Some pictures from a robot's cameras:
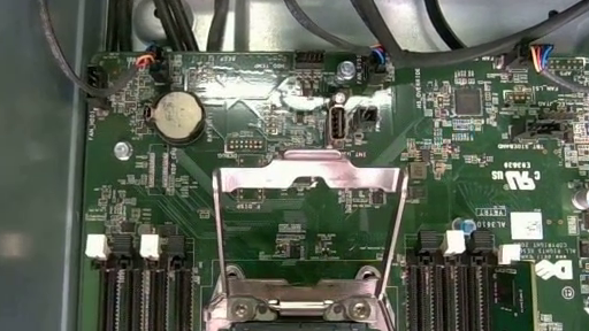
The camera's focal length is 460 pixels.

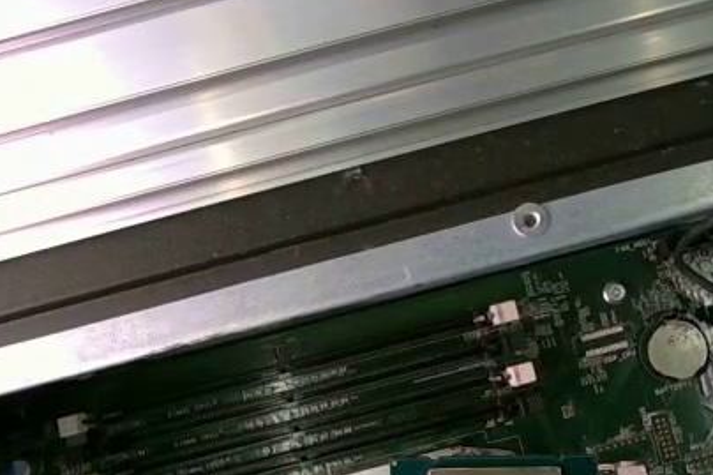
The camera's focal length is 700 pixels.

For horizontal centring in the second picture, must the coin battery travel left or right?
Left

